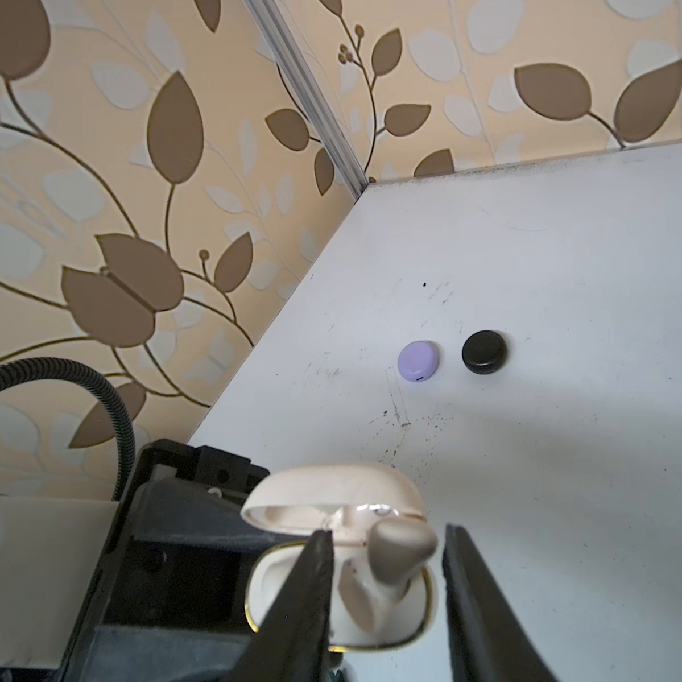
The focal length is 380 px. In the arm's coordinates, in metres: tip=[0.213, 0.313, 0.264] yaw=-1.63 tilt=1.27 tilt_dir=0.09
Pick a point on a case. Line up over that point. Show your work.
Case: pixel (419, 610)
Where the gripper would land: (398, 559)
Offset right in the image ≈ -0.001 m
Offset up in the image ≈ -0.008 m
Image right, in the arm's axes = (cos(yaw), sin(yaw)) = (cos(-1.63), sin(-1.63)) = (-0.059, -0.998)
Image up, in the arm's axes = (-sin(yaw), cos(yaw)) = (0.998, -0.059)
Move = offset right × image right + offset up × image up = -0.001 × (-0.059, -0.998) + (-0.008) × (0.998, -0.059) = (-0.008, 0.001) m
Target = tip + move = (0.213, 0.313) + (-0.008, 0.001) = (0.205, 0.314) m
Length of the move = √((-0.008)² + 0.001²) = 0.008 m
Lined up before moving (within 0.02 m)? 0.008 < 0.02, so yes
